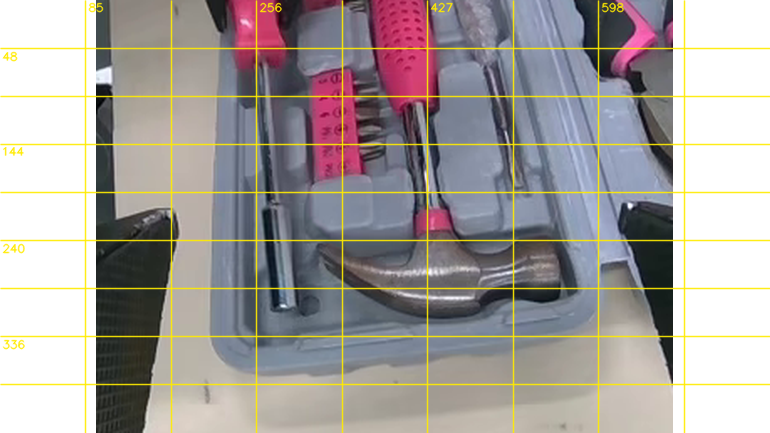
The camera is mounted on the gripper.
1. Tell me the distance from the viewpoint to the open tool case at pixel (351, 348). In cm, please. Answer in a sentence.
In camera coordinates, the open tool case at pixel (351, 348) has a depth of 19.7 cm.
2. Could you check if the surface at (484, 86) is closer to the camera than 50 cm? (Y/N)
Y
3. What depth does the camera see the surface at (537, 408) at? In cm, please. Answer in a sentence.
Looking through the camera, the surface at (537, 408) is about 19.3 cm away.
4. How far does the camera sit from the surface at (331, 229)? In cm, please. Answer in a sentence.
Relative to the camera, the surface at (331, 229) sits at a depth of 21.6 cm.
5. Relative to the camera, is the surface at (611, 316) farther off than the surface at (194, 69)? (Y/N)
N
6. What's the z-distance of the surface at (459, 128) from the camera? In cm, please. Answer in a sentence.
The surface at (459, 128) is at a depth of 22.4 cm.
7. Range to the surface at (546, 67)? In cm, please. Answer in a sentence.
The estimated depth of the surface at (546, 67) from the camera is 22.5 cm.
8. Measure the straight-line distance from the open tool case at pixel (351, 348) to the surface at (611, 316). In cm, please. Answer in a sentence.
The Euclidean distance from the open tool case at pixel (351, 348) to the surface at (611, 316) measures 7.7 cm.
